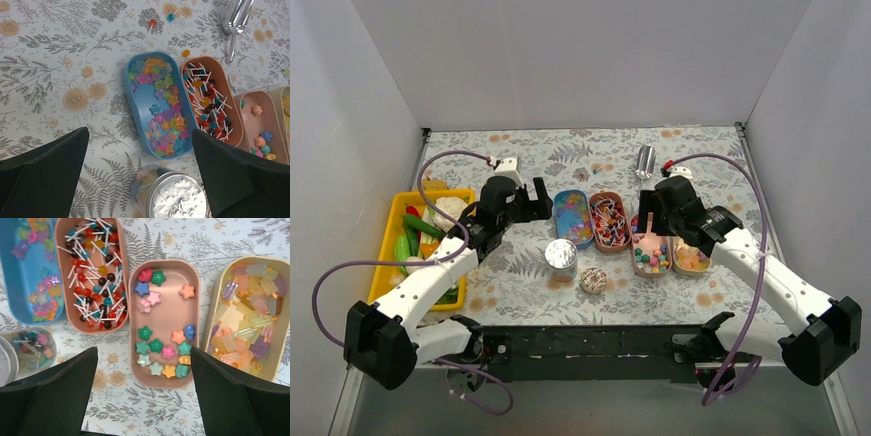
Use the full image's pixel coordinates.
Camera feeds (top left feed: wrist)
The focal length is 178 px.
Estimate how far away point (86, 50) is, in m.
0.327
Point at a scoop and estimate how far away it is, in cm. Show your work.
Position in the image: (238, 16)
Opposite edges: (222, 24), (243, 31)
Span in the image = √((243 − 222)² + (31 − 24)²) = 22 px
True span ≈ 5.1 cm
Depth = focal length × true span ÷ span in the image = 178 × 5.1 ÷ 22 = 41.3 cm
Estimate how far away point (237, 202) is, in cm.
8.0
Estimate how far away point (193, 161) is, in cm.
35.6
